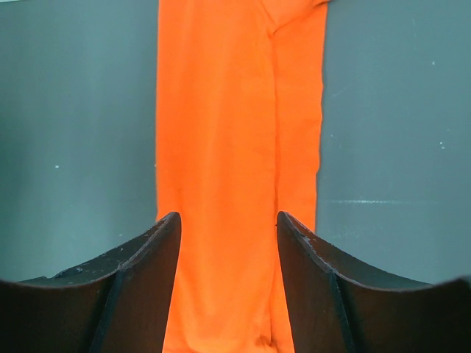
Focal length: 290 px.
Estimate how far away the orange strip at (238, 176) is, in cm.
32.1
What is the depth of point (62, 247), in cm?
35.2
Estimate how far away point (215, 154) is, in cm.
31.8
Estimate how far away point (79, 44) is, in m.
0.359
